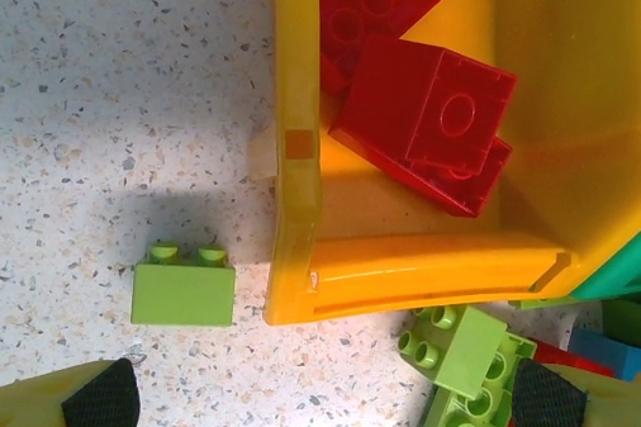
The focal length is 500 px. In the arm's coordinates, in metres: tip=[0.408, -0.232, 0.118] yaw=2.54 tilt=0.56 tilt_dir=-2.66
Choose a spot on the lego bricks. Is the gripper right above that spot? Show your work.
Lego bricks: pixel (421, 119)
Spot straight below the gripper: (267, 316)
Offset right in the picture: about 0.038 m
Offset up in the picture: about 0.059 m
Picture right, in the arm's axes = (cos(yaw), sin(yaw)) = (cos(2.54), sin(2.54)) = (-0.824, 0.566)
Picture up, in the arm's axes = (-sin(yaw), cos(yaw)) = (-0.566, -0.824)
Move = offset right * picture right + offset up * picture up = 0.038 * (-0.824, 0.566) + 0.059 * (-0.566, -0.824) = (-0.065, -0.027) m
New position = tip + move = (0.408, -0.232) + (-0.065, -0.027) = (0.343, -0.259) m
Length of the move = sqrt((-0.065)^2 + (-0.027)^2) = 0.070 m
Lined up (within 0.02 m)? 0.070 >= 0.02, so no
